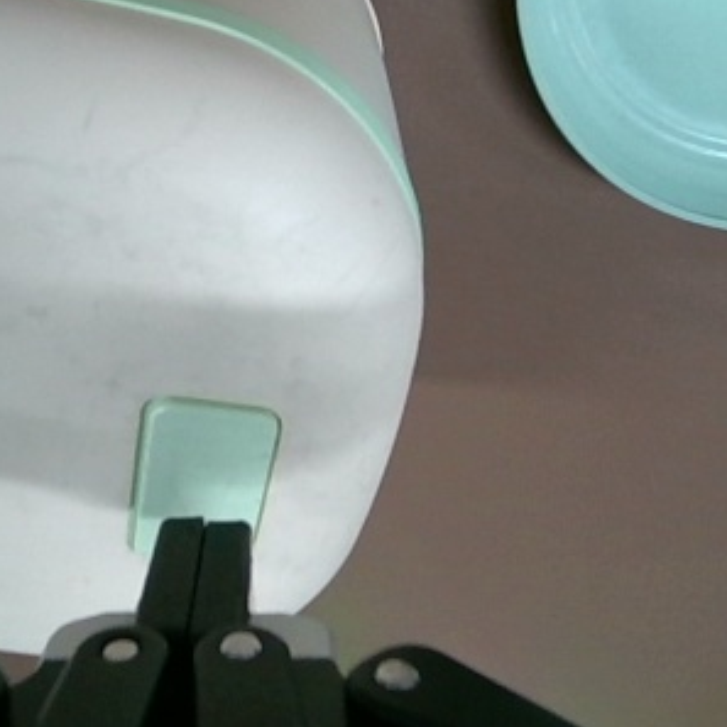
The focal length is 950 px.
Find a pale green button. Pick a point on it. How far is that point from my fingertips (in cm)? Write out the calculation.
Where the fingertips would meet: pixel (213, 548), depth ~ 15.5 cm
Pale green button: pixel (209, 456), depth ~ 17.9 cm
Forward = object depth - fingertip depth = 17.9 - 15.5 = 2.4 cm
Right of the fingertips ~ -0.2 cm
Down from the fingertips ~ -0.9 cm
Total distance = sqrt(forward**2 + right**2 + down**2) = sqrt(2.4**2 + (-0.2)**2 + (-0.9)**2) = 2.6 cm
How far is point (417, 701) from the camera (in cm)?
9.7
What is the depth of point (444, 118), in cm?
33.6
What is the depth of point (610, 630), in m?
0.475
